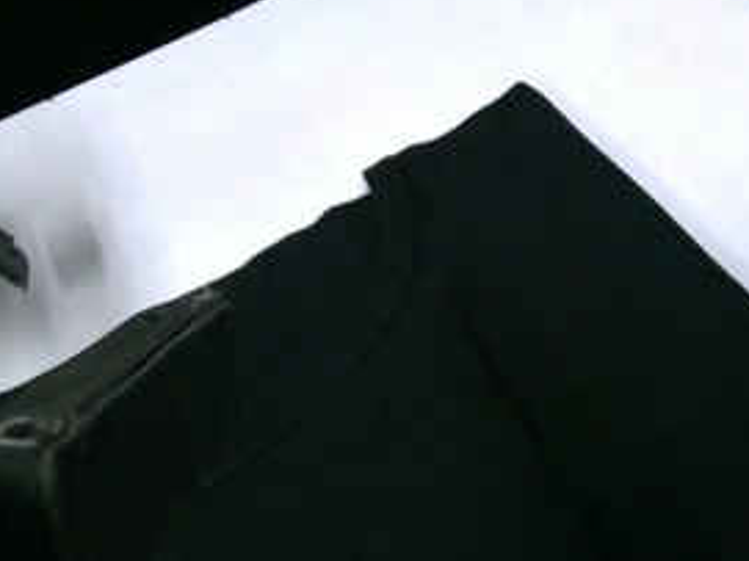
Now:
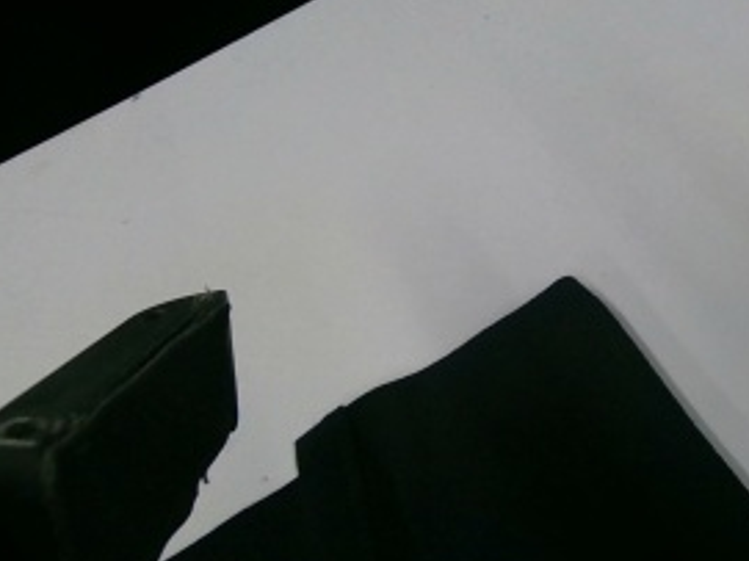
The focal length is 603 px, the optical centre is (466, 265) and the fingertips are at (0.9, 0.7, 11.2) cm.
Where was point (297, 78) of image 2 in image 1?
[344, 1]
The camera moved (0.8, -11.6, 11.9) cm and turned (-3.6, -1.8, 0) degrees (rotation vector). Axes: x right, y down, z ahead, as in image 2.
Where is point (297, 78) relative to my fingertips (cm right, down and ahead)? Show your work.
In image 1: (344, 1)
Lens distortion: small
Corrected for the turn = (344, 1) rotated by (3.6, 1.8, 0) degrees = (360, -44)
Disparity in y = -44 - 78 = -122 px
Pixels from centre = -44 - 265 = -309 px
Depth = (focal length · move down - pixels from centre · move ahead) / disparity = (603 · (-11.6) - (-309) · 11.9) / (-122) = (-6994.8 - (-3677.1)) / (-122) = -3317.7 / (-122) = 27.2 cm
Right of the camera = (x - centre x) · depth / focal length = (297 - 466) · 27.2 / 603 = -7.6 cm
Down from the camera = (y - centre y) · depth / focal length = (78 - 265) · 27.2 / 603 = -8.4 cm
Offset = (right, down, depth) - fingertips = (-7.6, -8.4, 27.2) - (0.9, 0.7, 11.2) = (-8.5, -9.1, 16.0) cm
Is that point where the fingertips would close? no
